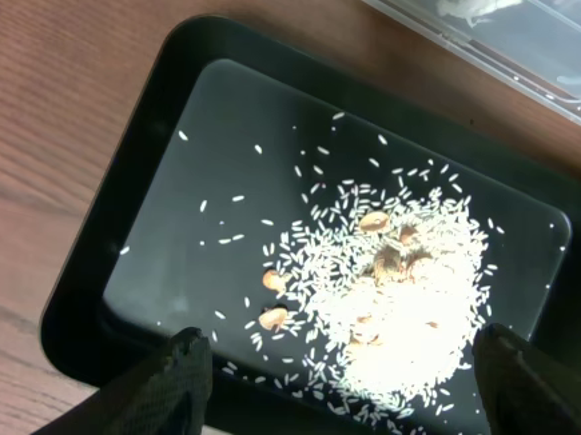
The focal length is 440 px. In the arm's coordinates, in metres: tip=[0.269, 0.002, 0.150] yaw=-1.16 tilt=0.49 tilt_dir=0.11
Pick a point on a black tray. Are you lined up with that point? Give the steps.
Black tray: at (265, 102)
Spot straight below the gripper: (294, 255)
Offset right in the picture ≈ -0.017 m
Offset up in the picture ≈ 0.088 m
Picture right, in the arm's axes = (cos(yaw), sin(yaw)) = (cos(-1.16), sin(-1.16)) = (0.399, -0.917)
Picture up, in the arm's axes = (-sin(yaw), cos(yaw)) = (0.917, 0.399)
Move = offset right × picture right + offset up × picture up = -0.017 × (0.399, -0.917) + 0.088 × (0.917, 0.399) = (0.074, 0.051) m
Target = tip + move = (0.269, 0.002) + (0.074, 0.051) = (0.343, 0.053) m
Distance to move = √(0.074² + 0.051²) = 0.090 m
Lined up (within 0.02 m)? 0.090 ≥ 0.02, so no
